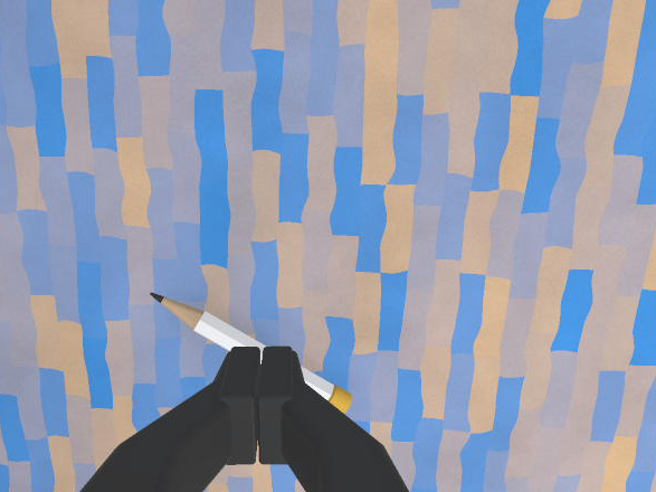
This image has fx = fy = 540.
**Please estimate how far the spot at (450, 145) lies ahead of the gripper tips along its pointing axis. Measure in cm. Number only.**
5.6

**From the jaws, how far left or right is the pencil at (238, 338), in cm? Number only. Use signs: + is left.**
+1.2

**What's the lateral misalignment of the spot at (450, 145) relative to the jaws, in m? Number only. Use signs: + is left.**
-0.067

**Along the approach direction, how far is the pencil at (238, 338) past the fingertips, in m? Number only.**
0.050

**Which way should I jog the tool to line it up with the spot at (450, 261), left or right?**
right

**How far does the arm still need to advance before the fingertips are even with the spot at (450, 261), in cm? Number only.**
5.6

